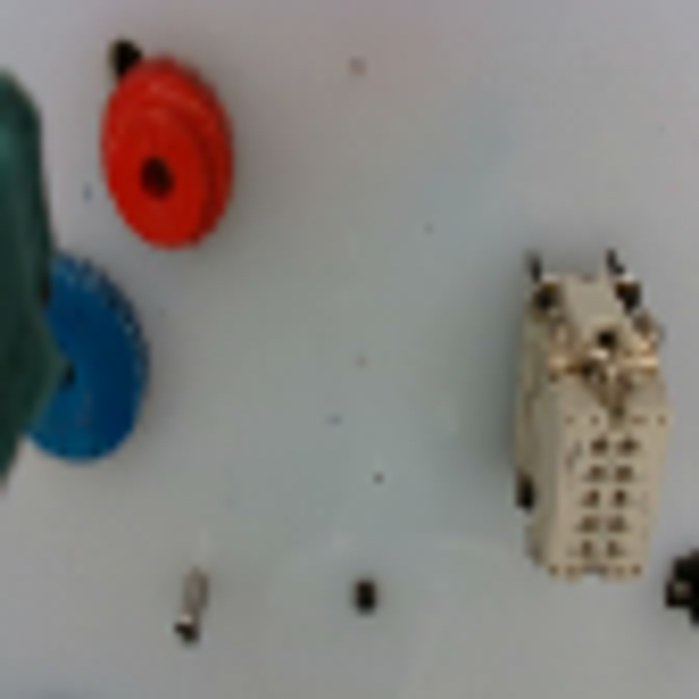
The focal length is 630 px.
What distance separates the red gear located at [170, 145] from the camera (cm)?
24.6 cm
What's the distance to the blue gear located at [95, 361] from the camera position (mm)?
292 mm
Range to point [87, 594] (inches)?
14.1 in
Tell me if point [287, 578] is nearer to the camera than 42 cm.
yes
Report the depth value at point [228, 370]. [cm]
29.8 cm
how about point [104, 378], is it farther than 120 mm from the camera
yes
